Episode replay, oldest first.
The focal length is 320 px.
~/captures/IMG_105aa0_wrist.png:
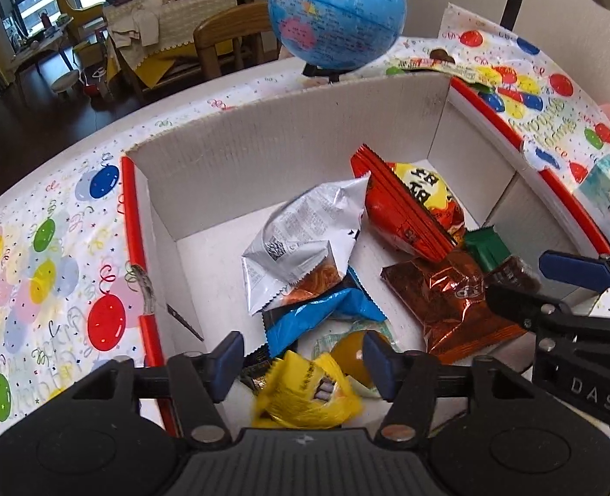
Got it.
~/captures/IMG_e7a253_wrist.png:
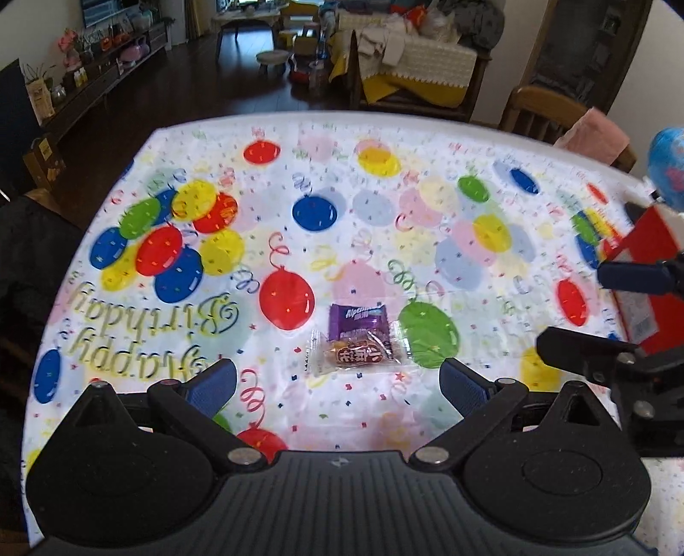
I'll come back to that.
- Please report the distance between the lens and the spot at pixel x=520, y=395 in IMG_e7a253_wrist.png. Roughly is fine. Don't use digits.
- Eight centimetres.
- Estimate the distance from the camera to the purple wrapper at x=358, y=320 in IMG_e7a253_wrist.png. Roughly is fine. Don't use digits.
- Twenty-two centimetres.
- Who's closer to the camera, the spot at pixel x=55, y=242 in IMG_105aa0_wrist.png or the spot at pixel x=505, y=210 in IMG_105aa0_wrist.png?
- The spot at pixel x=505, y=210 in IMG_105aa0_wrist.png.
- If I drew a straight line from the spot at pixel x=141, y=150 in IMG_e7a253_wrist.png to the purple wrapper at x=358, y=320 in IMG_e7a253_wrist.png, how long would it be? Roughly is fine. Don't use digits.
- Thirty-four centimetres.
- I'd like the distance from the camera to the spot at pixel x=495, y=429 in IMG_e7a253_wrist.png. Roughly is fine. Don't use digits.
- Seven centimetres.
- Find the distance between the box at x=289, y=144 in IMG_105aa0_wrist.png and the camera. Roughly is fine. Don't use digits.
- Twenty-five centimetres.
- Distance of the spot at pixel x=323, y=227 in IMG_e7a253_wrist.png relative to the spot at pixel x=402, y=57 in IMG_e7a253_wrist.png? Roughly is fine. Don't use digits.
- One hundred sixty-nine centimetres.
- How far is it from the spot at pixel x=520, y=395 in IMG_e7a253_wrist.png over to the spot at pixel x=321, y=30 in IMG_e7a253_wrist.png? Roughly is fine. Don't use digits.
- Three hundred seventy-five centimetres.
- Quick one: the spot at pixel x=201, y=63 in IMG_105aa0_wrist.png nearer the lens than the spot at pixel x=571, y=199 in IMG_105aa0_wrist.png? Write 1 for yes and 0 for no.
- 0
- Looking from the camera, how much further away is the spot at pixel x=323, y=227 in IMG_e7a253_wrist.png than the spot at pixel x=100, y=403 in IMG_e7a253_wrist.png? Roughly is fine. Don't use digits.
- Nineteen centimetres.
